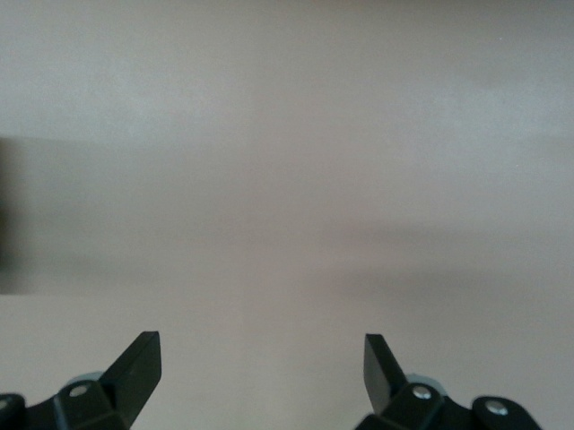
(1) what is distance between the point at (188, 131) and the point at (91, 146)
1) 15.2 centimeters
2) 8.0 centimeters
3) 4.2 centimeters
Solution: 1) 15.2 centimeters
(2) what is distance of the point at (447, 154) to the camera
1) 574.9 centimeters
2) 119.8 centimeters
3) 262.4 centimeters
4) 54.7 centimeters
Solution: 4) 54.7 centimeters
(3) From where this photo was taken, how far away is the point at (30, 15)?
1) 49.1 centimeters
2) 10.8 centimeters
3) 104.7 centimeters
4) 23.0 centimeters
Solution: 1) 49.1 centimeters
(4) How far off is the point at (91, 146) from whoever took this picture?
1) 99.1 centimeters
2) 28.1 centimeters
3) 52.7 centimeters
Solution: 3) 52.7 centimeters
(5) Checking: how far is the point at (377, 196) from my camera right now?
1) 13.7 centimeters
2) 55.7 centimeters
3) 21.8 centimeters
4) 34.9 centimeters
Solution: 2) 55.7 centimeters
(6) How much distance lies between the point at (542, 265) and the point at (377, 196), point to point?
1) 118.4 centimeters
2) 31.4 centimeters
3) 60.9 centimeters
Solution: 2) 31.4 centimeters
